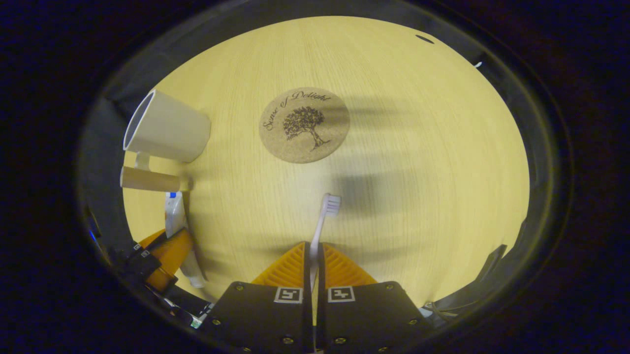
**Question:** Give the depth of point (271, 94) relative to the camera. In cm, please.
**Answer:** It's about 15.0 cm away.

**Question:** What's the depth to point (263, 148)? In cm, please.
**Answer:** The camera is 14.9 cm from point (263, 148).

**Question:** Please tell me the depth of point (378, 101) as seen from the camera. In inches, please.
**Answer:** About 5.3 in.

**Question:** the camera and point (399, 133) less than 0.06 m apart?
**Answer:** no

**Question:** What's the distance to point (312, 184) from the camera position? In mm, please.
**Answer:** The camera is 143 mm from point (312, 184).

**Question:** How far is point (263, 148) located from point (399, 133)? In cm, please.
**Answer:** Best guess: 13.6 cm.

